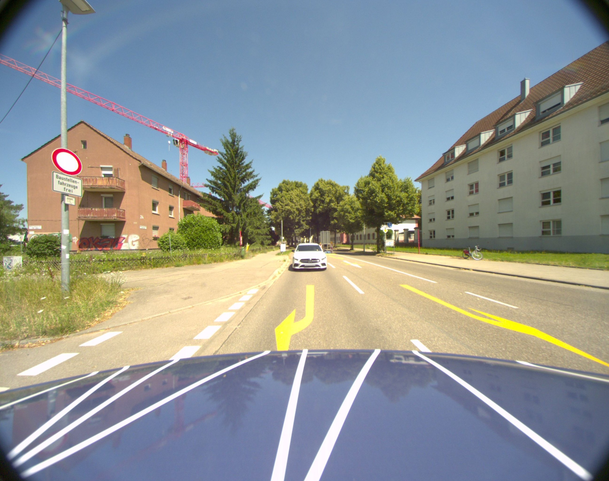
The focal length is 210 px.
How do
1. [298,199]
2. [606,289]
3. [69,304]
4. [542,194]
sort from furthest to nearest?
[298,199] > [542,194] > [606,289] > [69,304]

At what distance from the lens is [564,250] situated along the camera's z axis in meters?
17.8

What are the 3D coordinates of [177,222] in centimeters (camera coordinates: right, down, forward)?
(-1677, -271, 2806)

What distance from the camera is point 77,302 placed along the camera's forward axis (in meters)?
4.86

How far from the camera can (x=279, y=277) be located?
393 inches

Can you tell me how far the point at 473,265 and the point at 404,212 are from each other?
1010 cm

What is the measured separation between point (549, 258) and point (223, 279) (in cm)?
2062

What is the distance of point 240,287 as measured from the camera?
25.0 ft

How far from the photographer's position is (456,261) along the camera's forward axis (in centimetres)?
1568

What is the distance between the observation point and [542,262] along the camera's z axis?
12.6 metres

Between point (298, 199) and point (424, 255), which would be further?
point (298, 199)

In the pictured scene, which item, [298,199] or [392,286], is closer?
[392,286]

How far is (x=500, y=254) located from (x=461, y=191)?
1334 cm

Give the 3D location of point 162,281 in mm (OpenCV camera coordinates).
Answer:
(-5839, 1596, 8742)

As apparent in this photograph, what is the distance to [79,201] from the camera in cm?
1964

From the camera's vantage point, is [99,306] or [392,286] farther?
[392,286]

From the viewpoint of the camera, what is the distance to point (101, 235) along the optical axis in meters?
20.0

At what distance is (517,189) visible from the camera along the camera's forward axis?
2143 centimetres

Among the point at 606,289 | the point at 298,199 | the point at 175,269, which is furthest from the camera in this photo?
the point at 298,199

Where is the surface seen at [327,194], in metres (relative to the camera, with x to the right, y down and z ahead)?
(5.06, -11.53, 50.51)

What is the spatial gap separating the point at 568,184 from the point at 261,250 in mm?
30455

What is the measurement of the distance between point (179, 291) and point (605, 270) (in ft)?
58.4

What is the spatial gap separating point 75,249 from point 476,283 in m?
30.1
